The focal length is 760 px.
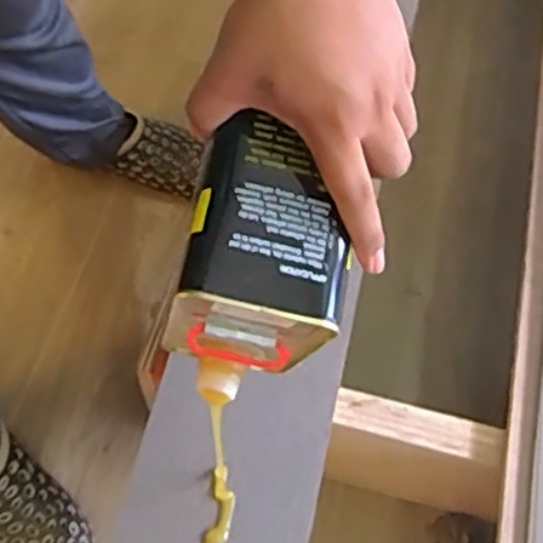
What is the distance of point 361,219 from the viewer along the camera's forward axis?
1.292 feet

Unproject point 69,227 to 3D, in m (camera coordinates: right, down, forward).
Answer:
(-0.285, -0.063, 1.066)

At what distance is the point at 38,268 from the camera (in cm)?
103.6

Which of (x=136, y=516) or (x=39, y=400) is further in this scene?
(x=39, y=400)

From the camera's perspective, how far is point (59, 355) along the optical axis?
3.199 ft

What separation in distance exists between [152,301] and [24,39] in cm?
38.6

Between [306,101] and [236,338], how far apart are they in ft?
0.502

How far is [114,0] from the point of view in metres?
1.361

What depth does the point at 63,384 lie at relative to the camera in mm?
954

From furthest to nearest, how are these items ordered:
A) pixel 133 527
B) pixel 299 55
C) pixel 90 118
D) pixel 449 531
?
1. pixel 90 118
2. pixel 449 531
3. pixel 133 527
4. pixel 299 55

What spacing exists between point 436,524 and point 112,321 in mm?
473

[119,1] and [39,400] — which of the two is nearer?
[39,400]

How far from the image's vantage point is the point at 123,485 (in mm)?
899

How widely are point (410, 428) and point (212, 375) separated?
30.6cm

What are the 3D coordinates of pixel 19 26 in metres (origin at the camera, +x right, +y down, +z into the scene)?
(-0.246, -0.240, 0.730)

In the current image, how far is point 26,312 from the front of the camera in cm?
100.4

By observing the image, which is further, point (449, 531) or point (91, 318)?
point (91, 318)

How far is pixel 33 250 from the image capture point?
1.048 meters

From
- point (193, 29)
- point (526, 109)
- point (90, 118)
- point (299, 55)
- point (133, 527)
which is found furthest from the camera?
point (193, 29)

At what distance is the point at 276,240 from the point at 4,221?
76.8 cm

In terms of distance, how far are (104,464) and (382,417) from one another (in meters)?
0.359

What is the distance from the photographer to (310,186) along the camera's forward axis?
40.7cm

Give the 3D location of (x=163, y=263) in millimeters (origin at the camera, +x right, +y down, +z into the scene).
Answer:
(-149, -12, 1036)
